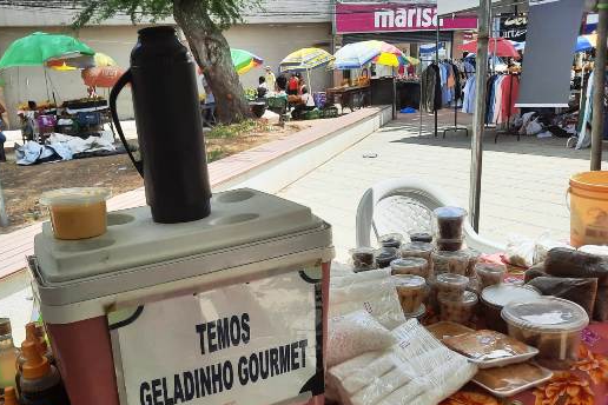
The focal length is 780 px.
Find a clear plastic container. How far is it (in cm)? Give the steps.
Pixel: (548, 329)
Opposite edges: (507, 305), (579, 345)
Span in the image = sqrt((579 - 507)**2 + (345 - 305)**2) = 82 px
Real span ~ 13.9 cm
Depth = focal length * real span / span in the image = 780 * 13.9 / 82 = 132.2 cm
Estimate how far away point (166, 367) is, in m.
1.01
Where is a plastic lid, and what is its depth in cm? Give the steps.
Pixel: (546, 314)
Opposite edges: (501, 312), (588, 317)
Span in the image = sqrt((588 - 501)**2 + (317 - 312)**2) = 87 px
Real span ~ 15.2 cm
Depth = focal length * real span / span in the image = 780 * 15.2 / 87 = 136.3 cm
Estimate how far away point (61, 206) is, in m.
1.02
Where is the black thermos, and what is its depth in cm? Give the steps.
Pixel: (166, 127)
Opposite edges: (152, 28), (180, 221)
Span in the image = sqrt((180 - 152)**2 + (221 - 28)**2) = 195 px
Real span ~ 26.4 cm
Depth = focal length * real span / span in the image = 780 * 26.4 / 195 = 105.6 cm
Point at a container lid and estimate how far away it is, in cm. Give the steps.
Pixel: (174, 245)
Opposite edges: (33, 271), (325, 224)
Span in the image = sqrt((325 - 33)**2 + (271 - 224)**2) = 296 px
Real span ~ 38.3 cm
Depth = focal length * real span / span in the image = 780 * 38.3 / 296 = 100.9 cm
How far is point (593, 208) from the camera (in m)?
1.77
